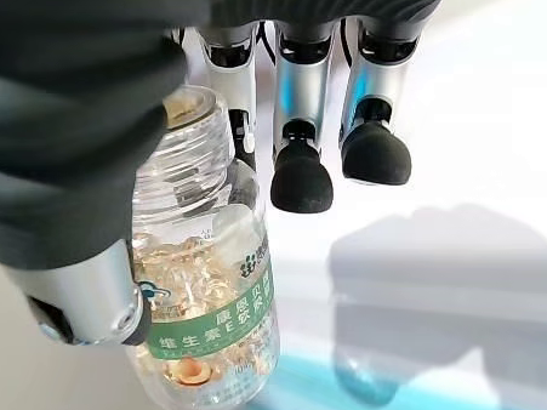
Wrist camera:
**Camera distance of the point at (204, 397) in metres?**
The camera is separated from the point at (204, 397) by 0.120m.

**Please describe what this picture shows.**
A robotic hand with black and silver fingers is positioned around a transparent bottle with a green label band, which contains amber-coloured softgel capsules, against a pale background with a shadow.

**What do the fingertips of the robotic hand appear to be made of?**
The fingertips appear to be covered in black rubber or a similar soft material.

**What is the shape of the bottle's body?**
The body of the bottle is roughly cylindrical.

